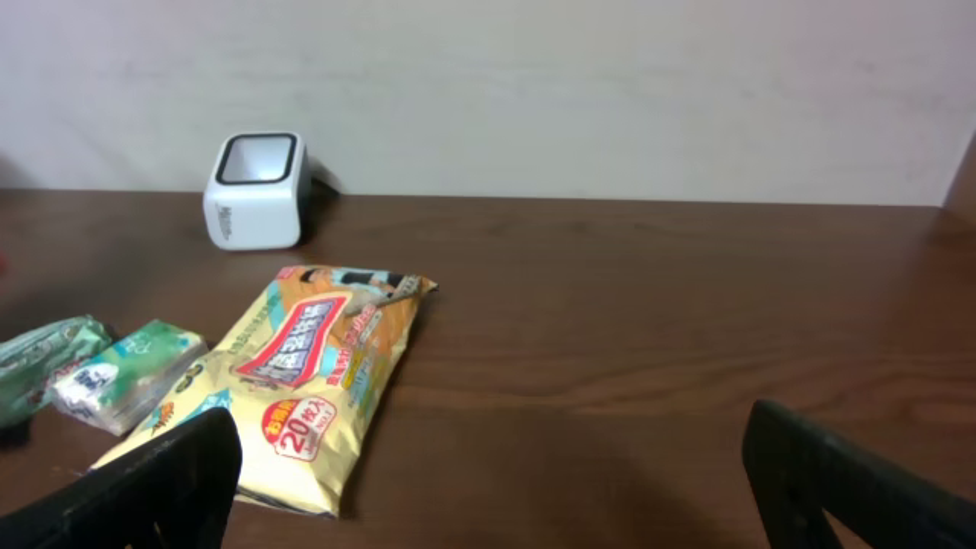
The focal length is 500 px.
(1) Which of left or right would make the claim 'the white barcode scanner isn't on the gripper's ___' the truth, judging by the camera view?
Solution: right
(2) To separate the white barcode scanner from the gripper, is it good advice to move the white barcode scanner toward the camera image's left?
Solution: yes
